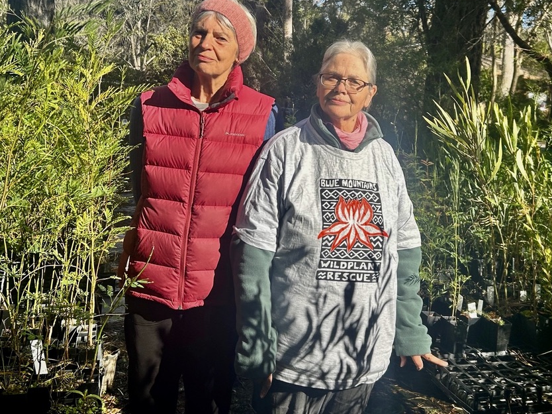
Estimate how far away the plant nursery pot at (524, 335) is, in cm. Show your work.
Opposite edges: (524, 314), (524, 351)
Physical size ≈ 19.7 cm
Apparent size = 351 − 314 = 37 px
Focal length ≈ 580 px
Distance from the camera = focal length × physical size ÷ apparent size = 580 × 19.7 ÷ 37 = 308.8 cm
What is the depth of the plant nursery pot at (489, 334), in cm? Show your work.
Opposite edges: (467, 334), (510, 334)
Physical size ≈ 22.3 cm
Apparent size = 510 − 467 = 43 px
Distance from the camera = focal length × physical size ÷ apparent size = 580 × 22.3 ÷ 43 = 300.8 cm
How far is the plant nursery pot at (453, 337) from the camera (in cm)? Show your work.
Opposite edges: (448, 316), (448, 356)
Physical size ≈ 20.8 cm
Apparent size = 356 − 316 = 40 px
Distance from the camera = focal length × physical size ÷ apparent size = 580 × 20.8 ÷ 40 = 301.6 cm
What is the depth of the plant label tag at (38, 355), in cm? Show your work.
Opposite edges: (34, 339), (42, 375)
Physical size ≈ 12.7 cm
Apparent size = √((42 − 34)² + (375 − 339)²) = 37 px
Distance from the camera = focal length × physical size ÷ apparent size = 580 × 12.7 ÷ 37 = 199.1 cm
